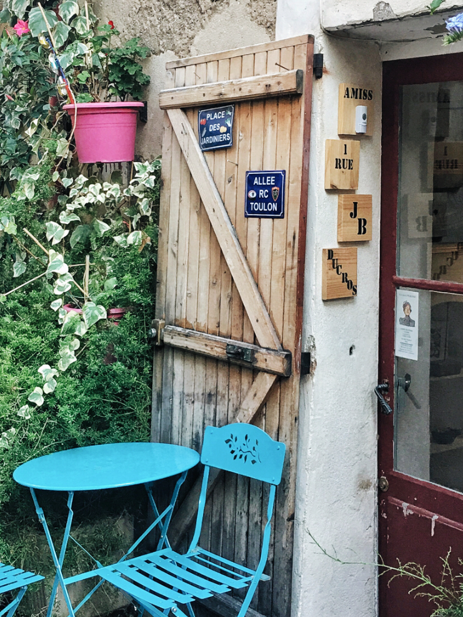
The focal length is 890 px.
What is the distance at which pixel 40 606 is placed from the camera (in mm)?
4244

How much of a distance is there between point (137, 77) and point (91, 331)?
1.40m

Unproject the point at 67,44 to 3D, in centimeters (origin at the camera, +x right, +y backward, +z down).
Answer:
(-94, -501, -151)

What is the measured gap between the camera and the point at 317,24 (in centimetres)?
368

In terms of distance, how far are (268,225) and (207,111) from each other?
0.72m

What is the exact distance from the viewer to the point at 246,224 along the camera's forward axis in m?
4.03

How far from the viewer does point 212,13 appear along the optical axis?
435 centimetres

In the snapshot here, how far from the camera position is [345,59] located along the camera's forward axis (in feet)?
12.3

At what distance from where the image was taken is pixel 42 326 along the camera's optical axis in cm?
467

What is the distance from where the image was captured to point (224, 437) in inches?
158

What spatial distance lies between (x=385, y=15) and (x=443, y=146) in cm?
64

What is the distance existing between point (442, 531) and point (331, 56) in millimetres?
2065

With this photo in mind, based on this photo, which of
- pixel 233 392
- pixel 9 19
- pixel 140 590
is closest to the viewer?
pixel 140 590

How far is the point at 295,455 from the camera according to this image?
3840 millimetres

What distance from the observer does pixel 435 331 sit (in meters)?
3.80

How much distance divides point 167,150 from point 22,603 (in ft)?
7.53

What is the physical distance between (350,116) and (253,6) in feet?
2.51

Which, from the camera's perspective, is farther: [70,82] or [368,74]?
[70,82]

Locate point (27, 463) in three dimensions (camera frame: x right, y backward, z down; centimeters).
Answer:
(-93, -409, 70)

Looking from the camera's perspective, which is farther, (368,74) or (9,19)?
(9,19)

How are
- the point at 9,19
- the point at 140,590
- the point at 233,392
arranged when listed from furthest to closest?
the point at 9,19 > the point at 233,392 > the point at 140,590

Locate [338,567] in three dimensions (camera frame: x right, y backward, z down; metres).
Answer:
(0.48, -3.99, 1.14)
